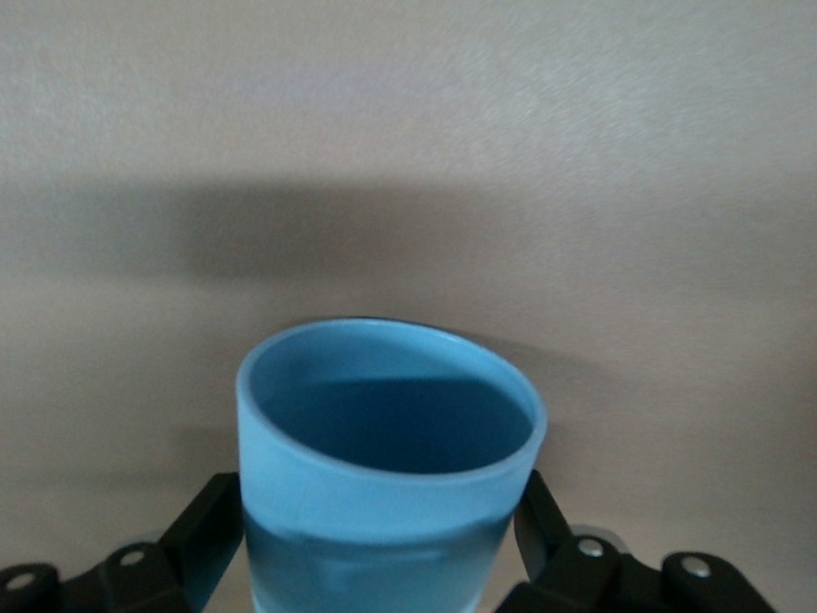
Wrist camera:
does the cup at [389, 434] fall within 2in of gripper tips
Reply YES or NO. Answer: YES
